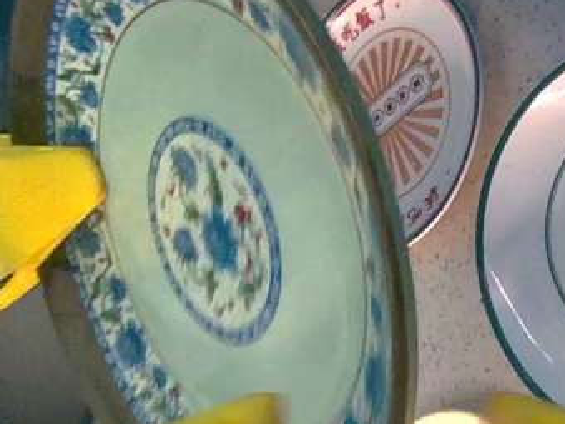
Check which of the spot at (477, 17) and the spot at (40, 65) is farther from the camera.
=> the spot at (477, 17)
Check which of the spot at (432, 80) and the spot at (555, 118) is farther from the camera.
=> the spot at (432, 80)
Check which of the spot at (466, 394) and the spot at (24, 175) is farther from the camera.
=> the spot at (466, 394)
How far does the spot at (457, 301) lie from the point of view of this shot (centimeters)?
=> 35.6 centimeters
Please determine how far apart the spot at (555, 118) and the spot at (24, 175) are. [centimeters]
=> 23.0 centimeters
In the actual world, the spot at (40, 65) is how far from the spot at (432, 80) (centimeters)?
=> 24.8 centimeters
How much distance lies between the spot at (457, 301) and the spot at (466, 394), point to point (centimeters)?
=> 5.0 centimeters
